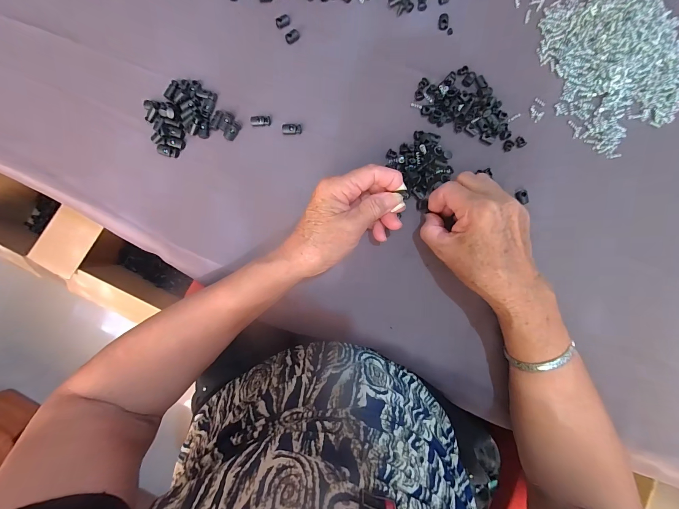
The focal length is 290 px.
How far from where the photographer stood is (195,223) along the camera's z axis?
317 mm

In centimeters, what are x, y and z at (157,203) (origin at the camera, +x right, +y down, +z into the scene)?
(-19.8, -5.6, 31.4)

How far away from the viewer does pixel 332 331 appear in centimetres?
31.2

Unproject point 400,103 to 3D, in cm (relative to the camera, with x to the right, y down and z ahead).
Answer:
(6.9, -17.1, 32.7)

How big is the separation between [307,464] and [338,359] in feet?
0.382

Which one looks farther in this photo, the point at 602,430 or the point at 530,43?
the point at 530,43

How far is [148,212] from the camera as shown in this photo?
313mm

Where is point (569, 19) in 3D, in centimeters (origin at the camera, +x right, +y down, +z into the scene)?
(27.0, -27.6, 33.9)

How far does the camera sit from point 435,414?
1.093ft

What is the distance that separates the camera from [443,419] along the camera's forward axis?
336mm

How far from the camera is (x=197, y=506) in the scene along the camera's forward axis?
18.6cm

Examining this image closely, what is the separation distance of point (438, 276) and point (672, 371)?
274mm

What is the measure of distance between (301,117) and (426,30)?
0.180 metres

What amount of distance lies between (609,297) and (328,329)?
0.315 meters

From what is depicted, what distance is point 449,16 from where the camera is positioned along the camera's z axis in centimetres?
33.9

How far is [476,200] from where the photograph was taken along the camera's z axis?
0.246m

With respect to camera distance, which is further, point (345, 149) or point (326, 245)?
point (345, 149)

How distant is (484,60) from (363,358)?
0.370 m

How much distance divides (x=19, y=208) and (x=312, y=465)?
109.4cm

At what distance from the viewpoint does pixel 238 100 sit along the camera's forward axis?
12.77 inches

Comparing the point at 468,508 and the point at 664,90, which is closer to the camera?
the point at 468,508
